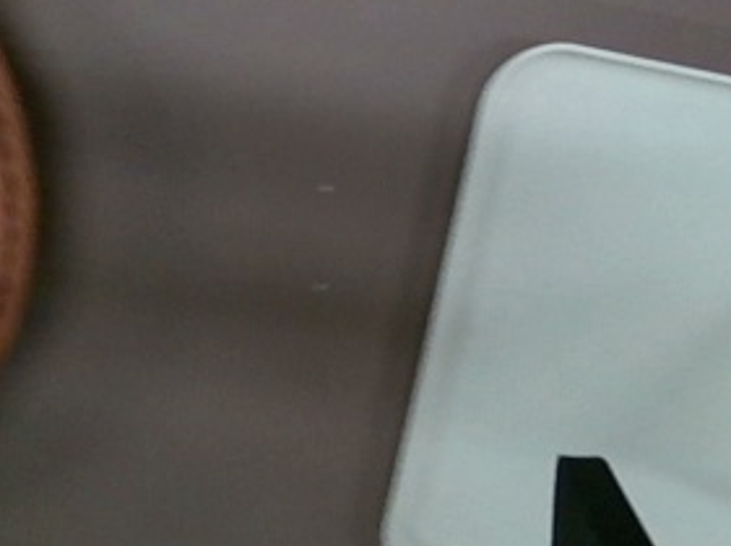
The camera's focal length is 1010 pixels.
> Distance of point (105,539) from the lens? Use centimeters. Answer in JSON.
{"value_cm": 49.3}
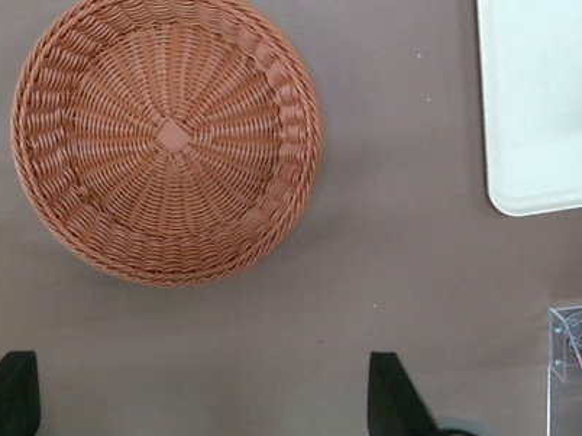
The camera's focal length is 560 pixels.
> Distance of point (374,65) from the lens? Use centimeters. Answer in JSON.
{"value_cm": 56.4}
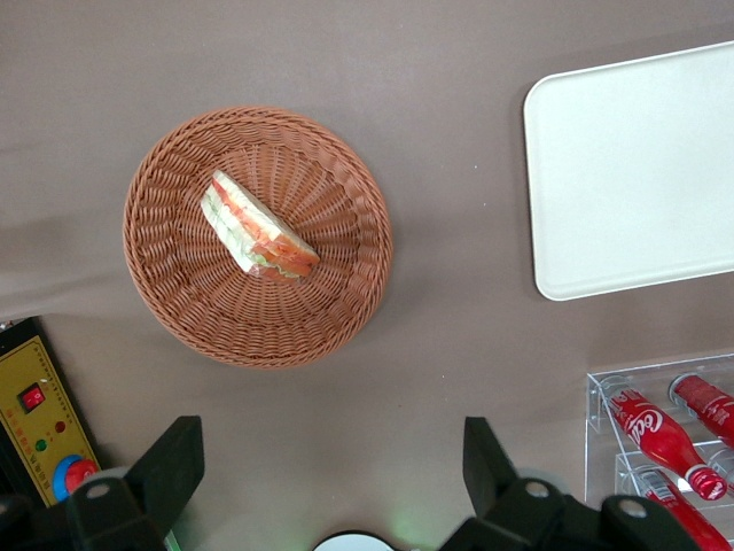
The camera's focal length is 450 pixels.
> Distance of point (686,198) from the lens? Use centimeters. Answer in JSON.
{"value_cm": 53.0}
